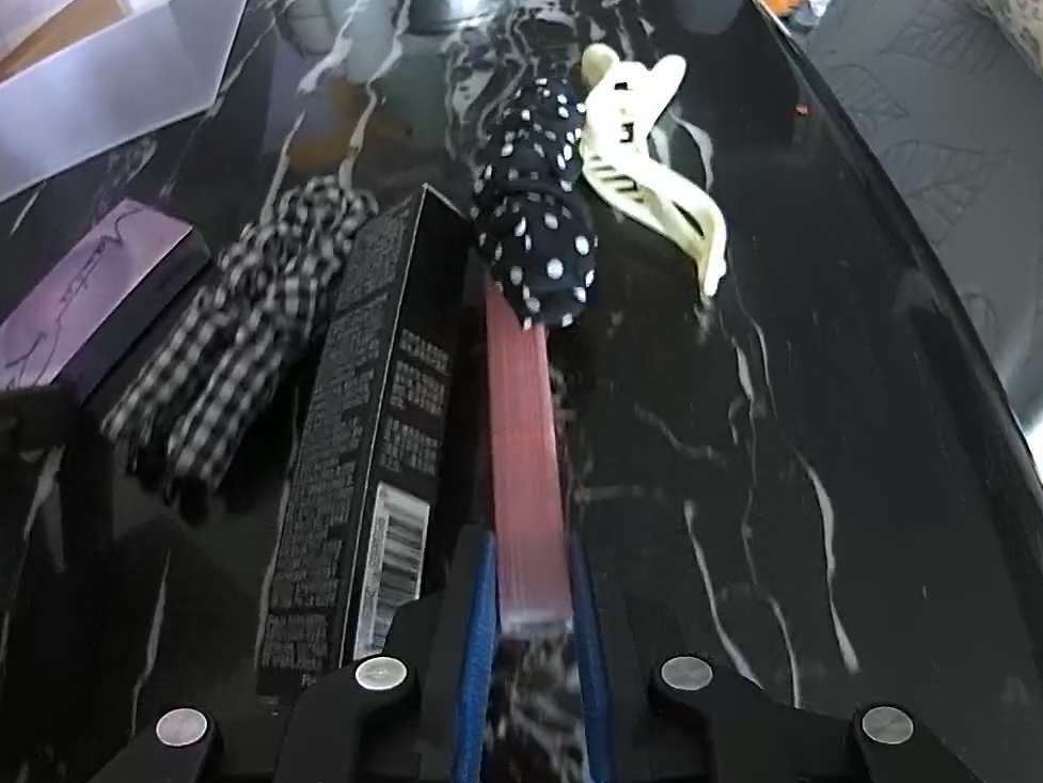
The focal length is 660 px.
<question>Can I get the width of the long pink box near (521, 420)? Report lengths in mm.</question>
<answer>13</answer>
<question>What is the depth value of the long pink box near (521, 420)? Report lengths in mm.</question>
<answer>132</answer>
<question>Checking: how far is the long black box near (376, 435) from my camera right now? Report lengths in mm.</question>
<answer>117</answer>
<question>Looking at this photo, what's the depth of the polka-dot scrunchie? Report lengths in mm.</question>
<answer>148</answer>
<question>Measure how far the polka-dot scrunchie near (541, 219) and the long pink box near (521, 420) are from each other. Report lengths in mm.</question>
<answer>47</answer>
